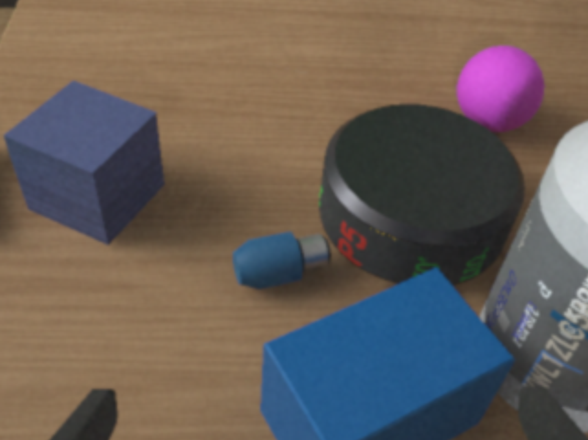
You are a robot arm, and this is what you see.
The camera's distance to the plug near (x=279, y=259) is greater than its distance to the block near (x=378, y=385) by 6 centimeters.
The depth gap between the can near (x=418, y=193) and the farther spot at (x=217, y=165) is 5 centimeters.
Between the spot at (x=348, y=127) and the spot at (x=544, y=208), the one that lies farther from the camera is the spot at (x=348, y=127).
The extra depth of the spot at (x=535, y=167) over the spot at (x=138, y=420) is 10 centimeters.
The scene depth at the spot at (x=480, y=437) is 24 centimeters.
